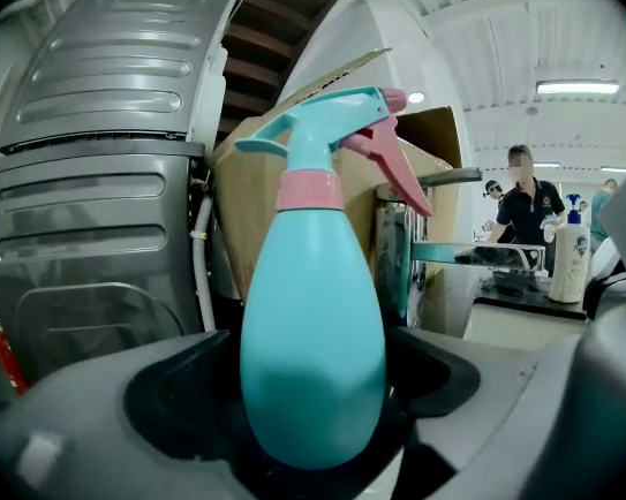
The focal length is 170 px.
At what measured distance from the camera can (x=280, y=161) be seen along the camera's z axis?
0.178 m

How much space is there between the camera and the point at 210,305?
0.326 meters

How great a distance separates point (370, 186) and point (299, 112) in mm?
124

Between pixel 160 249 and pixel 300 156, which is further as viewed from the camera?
pixel 160 249

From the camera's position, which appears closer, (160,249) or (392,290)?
(392,290)

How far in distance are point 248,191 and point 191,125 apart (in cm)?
23.2

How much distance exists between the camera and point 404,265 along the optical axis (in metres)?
0.152

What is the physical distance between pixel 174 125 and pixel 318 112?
35.8 cm

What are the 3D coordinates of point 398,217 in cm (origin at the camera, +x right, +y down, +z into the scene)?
(8.2, -3.2, 15.7)

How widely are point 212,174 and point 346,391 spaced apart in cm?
48.1

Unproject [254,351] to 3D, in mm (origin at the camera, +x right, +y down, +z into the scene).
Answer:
(-21, 37, 56)

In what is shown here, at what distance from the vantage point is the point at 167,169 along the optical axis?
0.241 meters

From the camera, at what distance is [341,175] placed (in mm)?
149

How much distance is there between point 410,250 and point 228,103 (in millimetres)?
1754

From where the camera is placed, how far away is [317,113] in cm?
6.8

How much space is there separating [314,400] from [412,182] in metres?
0.106

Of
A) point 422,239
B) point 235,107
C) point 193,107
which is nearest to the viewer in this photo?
point 422,239

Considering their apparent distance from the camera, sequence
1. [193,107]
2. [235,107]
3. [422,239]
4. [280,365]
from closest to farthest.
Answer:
[280,365] → [422,239] → [193,107] → [235,107]

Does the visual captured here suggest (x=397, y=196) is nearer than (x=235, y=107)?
Yes

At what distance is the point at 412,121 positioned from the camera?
0.334 metres

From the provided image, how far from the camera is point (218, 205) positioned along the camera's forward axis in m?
0.348

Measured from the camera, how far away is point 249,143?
7.0 cm

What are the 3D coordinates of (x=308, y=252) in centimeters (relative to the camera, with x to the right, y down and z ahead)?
(-0.2, 0.1, 5.9)
